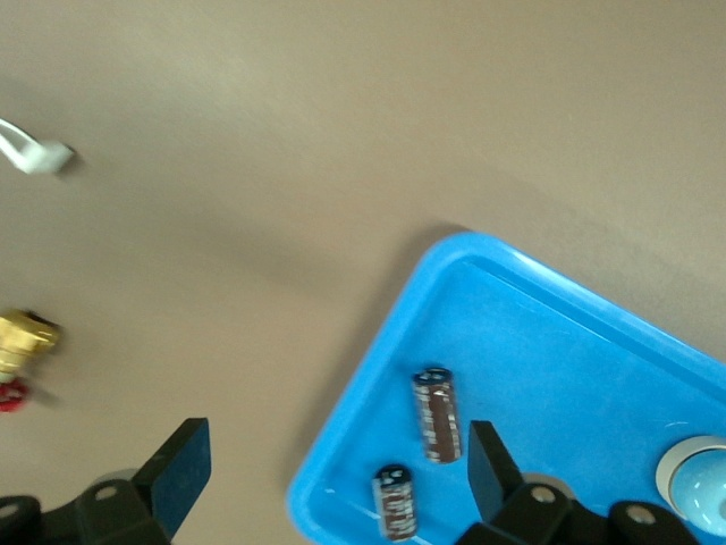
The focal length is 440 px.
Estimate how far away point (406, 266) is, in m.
0.315
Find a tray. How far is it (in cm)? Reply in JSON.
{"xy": [588, 392], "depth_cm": 31.7}
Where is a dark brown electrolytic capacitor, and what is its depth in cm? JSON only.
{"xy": [437, 414], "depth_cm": 29.9}
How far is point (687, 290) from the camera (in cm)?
30.0
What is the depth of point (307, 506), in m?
0.327
